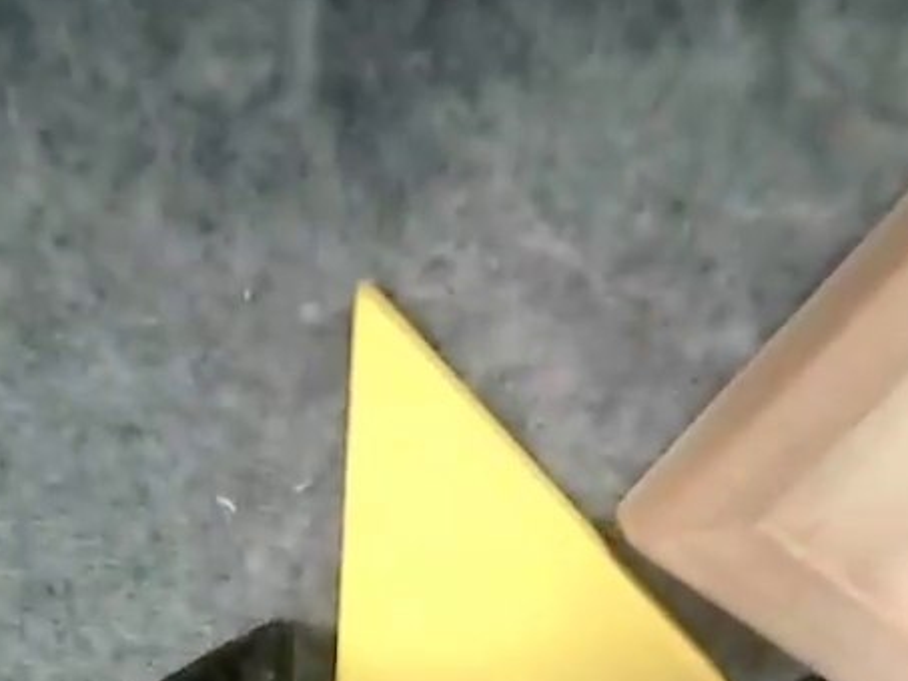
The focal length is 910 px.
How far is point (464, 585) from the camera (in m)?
0.13
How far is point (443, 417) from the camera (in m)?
0.12
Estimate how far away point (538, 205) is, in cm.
10.8
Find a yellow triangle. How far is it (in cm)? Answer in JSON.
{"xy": [490, 621], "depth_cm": 13.0}
